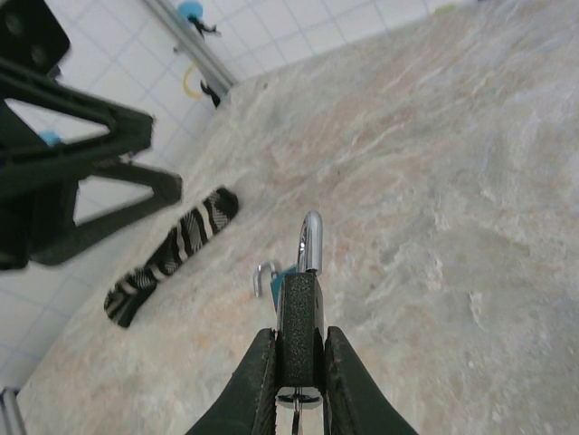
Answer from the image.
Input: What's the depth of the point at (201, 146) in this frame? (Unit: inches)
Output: 27.7 in
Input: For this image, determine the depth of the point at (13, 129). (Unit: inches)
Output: 6.4 in
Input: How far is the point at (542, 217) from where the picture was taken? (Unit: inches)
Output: 9.5 in
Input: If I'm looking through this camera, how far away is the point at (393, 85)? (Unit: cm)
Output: 43.5 cm
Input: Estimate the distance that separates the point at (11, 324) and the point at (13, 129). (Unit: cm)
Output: 59.8 cm
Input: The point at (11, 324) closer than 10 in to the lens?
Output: no
